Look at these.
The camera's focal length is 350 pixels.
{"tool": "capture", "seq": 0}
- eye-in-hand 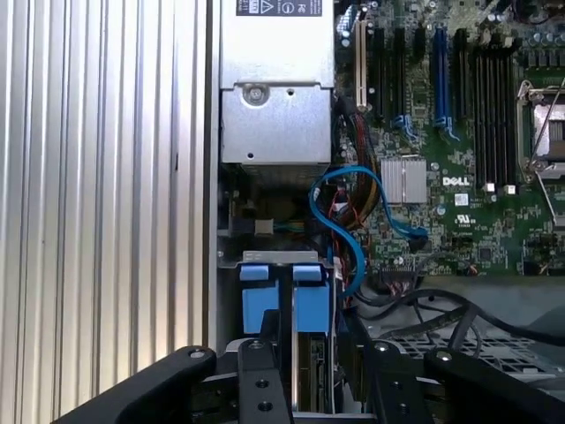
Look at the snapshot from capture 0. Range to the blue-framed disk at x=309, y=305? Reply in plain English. About 20.3 centimetres from the camera.
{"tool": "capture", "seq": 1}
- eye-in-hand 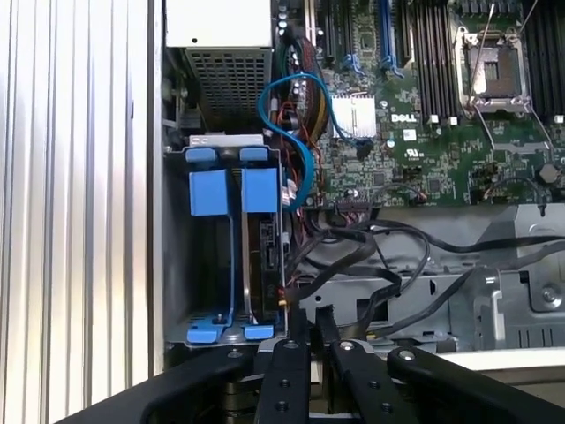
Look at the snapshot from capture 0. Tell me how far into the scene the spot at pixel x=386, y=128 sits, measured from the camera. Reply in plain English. About 34.2 centimetres from the camera.
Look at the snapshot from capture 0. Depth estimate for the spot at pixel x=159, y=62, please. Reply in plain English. Looks like 36.2 centimetres.
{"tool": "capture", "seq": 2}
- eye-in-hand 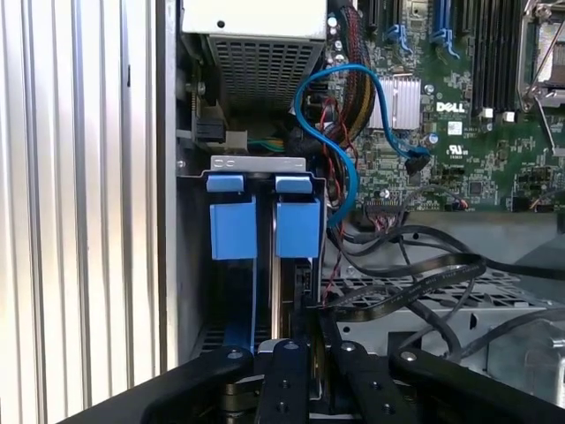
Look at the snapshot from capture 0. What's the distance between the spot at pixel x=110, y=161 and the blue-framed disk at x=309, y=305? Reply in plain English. It comes to 26.4 centimetres.
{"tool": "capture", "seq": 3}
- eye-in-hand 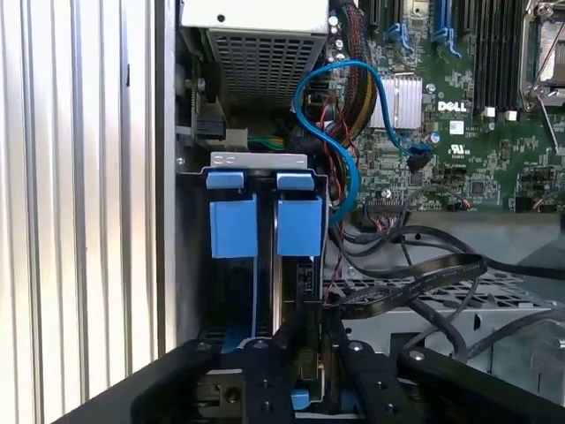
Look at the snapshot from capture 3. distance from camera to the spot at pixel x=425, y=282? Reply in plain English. The camera is 18.5 centimetres from the spot at pixel x=425, y=282.
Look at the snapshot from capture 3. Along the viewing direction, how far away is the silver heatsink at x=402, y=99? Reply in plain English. 29.4 centimetres from the camera.
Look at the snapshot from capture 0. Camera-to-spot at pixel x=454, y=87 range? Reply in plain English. About 34.2 centimetres.
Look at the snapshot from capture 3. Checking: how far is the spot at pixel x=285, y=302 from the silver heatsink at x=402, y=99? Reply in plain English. They're about 21.3 centimetres apart.
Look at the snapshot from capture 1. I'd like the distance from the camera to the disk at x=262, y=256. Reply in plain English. 20.9 centimetres from the camera.
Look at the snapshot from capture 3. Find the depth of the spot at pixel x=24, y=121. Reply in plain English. It's 28.0 centimetres away.
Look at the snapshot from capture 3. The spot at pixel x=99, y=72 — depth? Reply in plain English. Roughly 28.7 centimetres from the viewpoint.
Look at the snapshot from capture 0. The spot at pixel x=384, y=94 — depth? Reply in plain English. Roughly 33.8 centimetres.
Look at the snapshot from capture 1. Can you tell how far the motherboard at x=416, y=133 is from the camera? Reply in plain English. Roughly 36.0 centimetres from the viewpoint.
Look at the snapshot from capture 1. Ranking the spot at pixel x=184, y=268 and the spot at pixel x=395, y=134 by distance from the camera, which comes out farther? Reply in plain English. The spot at pixel x=395, y=134.
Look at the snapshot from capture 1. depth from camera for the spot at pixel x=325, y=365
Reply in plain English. That's 11.7 centimetres.
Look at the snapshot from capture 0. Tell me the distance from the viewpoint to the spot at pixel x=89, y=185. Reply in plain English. That's 35.0 centimetres.
